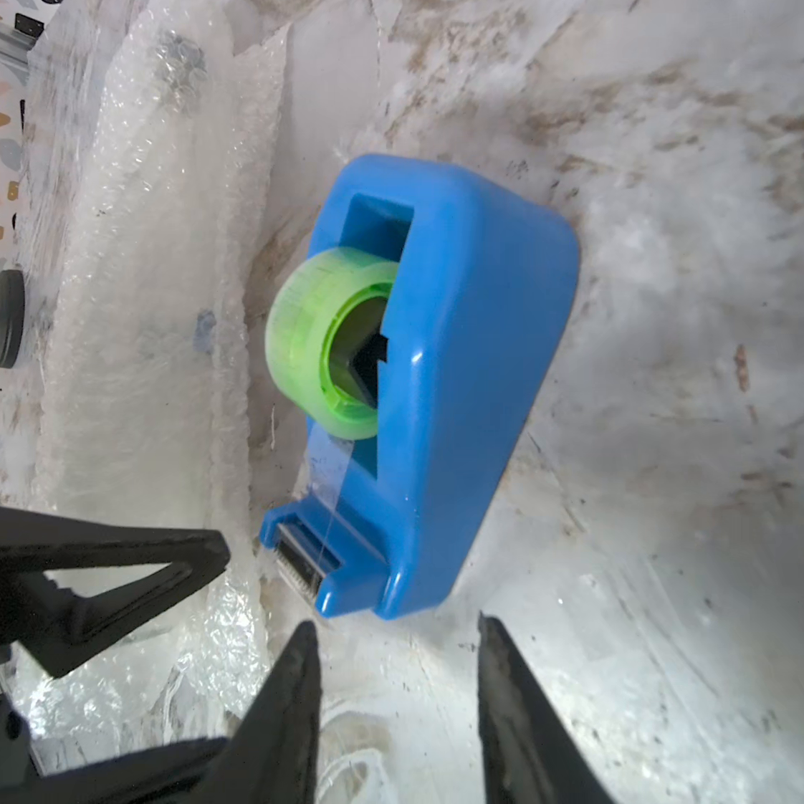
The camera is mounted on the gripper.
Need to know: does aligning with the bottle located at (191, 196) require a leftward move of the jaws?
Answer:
Yep
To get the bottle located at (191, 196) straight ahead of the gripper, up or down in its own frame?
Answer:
Up
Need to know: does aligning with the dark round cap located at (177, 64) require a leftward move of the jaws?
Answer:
Yep
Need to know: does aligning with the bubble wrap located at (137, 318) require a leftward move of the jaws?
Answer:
Yep
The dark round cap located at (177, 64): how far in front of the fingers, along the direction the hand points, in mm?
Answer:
About 188 millimeters
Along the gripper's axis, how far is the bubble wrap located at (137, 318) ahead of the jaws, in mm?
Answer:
About 138 millimeters
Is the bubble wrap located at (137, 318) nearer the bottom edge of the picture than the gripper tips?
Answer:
Nope
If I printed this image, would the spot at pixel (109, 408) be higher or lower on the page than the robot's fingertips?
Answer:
Higher
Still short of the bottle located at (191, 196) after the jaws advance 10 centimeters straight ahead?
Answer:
Yep
